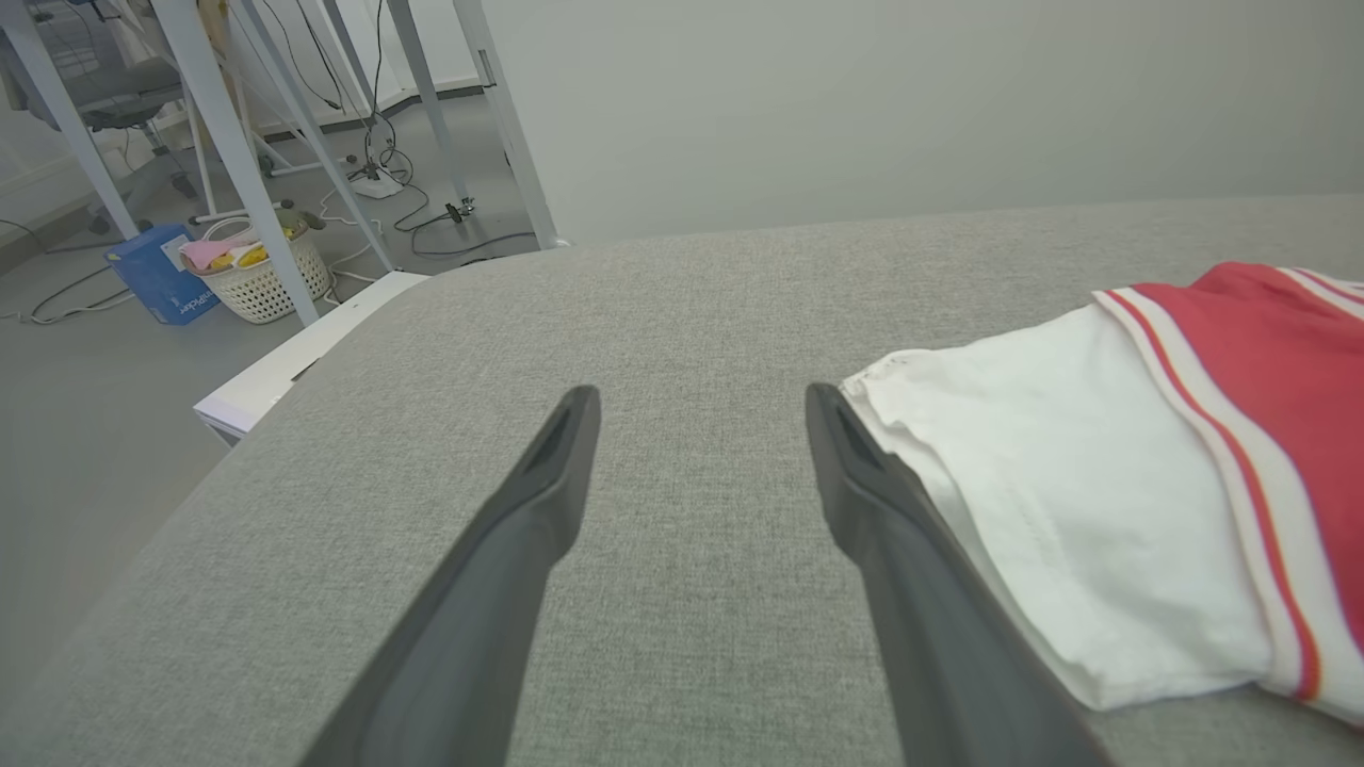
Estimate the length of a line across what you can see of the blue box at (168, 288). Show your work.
Actual span ≈ 21.4 cm
Edge pixels: (141, 233), (186, 323)
Span in pixels = sqrt((186 - 141)^2 + (323 - 233)^2) = 101 px
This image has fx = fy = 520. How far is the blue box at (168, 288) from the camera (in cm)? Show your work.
Distance from the camera = focal length * actual span / span in pixels = 520 * 21.4 / 101 = 110.2 cm
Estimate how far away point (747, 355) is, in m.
0.228
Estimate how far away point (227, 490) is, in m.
0.239
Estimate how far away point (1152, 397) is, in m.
0.170
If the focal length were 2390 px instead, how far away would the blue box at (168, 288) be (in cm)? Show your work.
Distance from the camera = focal length * actual span / span in pixels = 2390 * 21.4 / 101 = 506.4 cm
